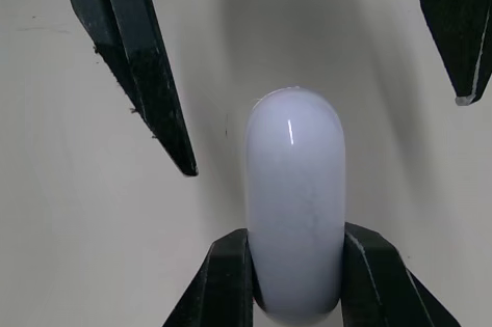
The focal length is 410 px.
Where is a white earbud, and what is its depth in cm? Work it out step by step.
Pixel: (295, 145)
Edges: (247, 206), (344, 206)
Size in the image = 344 − 247 = 97 px
True size ≈ 1.9 cm
Depth = focal length × true size / size in the image = 410 × 1.9 / 97 = 8.0 cm
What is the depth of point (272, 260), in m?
0.079
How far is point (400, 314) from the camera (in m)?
0.064
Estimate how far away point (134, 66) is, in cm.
8.2
